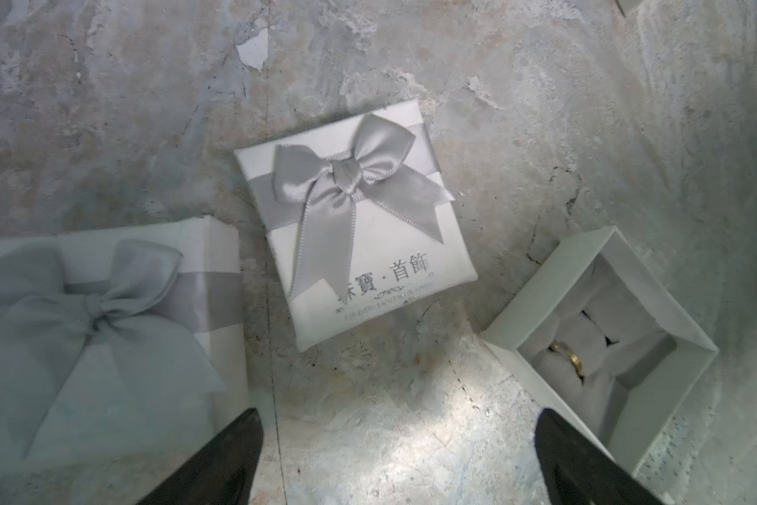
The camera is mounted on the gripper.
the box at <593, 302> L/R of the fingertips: Right.
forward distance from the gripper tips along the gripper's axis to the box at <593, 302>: 57 millimetres.
